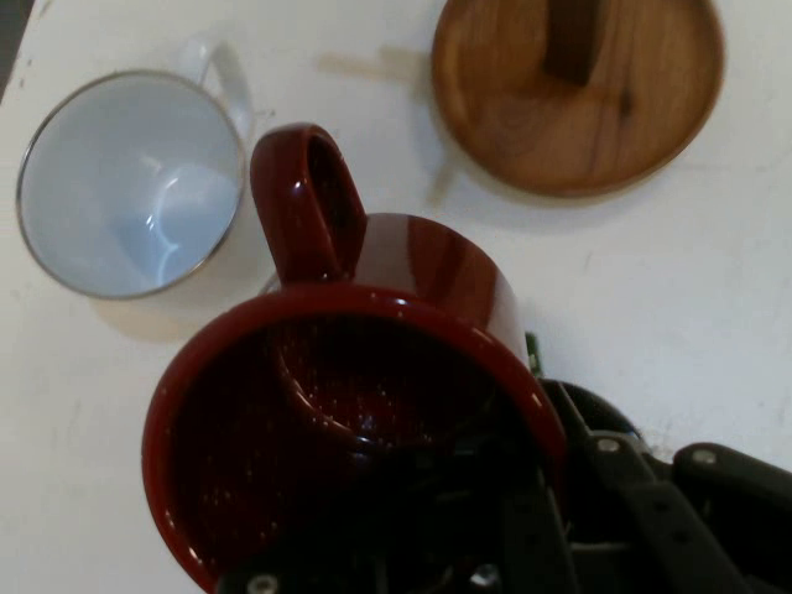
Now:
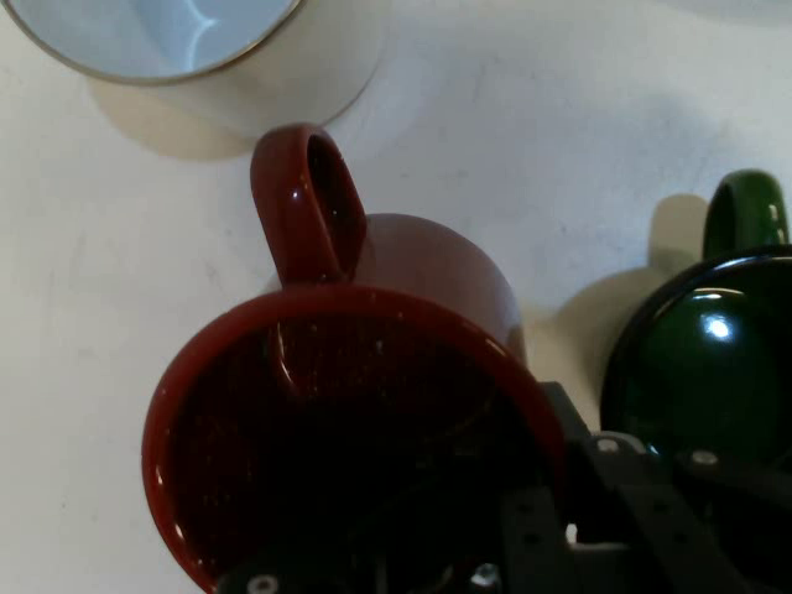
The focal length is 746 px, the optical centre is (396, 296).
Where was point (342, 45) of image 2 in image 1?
[258, 265]
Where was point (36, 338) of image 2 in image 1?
[40, 490]
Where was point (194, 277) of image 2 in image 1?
hidden
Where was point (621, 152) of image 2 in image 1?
hidden
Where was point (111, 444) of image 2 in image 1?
[95, 572]
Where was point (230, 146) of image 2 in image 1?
[189, 335]
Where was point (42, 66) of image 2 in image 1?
[54, 285]
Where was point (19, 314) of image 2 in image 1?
[27, 472]
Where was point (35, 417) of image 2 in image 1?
[36, 554]
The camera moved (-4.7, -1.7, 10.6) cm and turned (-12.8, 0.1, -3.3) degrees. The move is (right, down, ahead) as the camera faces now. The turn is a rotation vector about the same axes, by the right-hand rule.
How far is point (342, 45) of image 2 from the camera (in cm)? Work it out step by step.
Same point in image 1: (258, 265)
Lens distortion: small
Without the rotation = (258, 265) rotated by (12.8, -0.1, 3.3) degrees = (259, 85)
Parallax in x = 259 - 342 = -83 px
Pixels from centre = 259 - 396 = -137 px
Depth = (focal length * move right - pixels from centre * move ahead) / parallax = (746 * (-4.7) - (-137) * 10.6) / (-83) = (-3506.2 - (-1452.2)) / (-83) = -2054 / (-83) = 24.7 cm
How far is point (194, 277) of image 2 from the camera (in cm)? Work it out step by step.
Same point in image 1: hidden, so can't triangulate
Estimated depth: about 30.8 cm
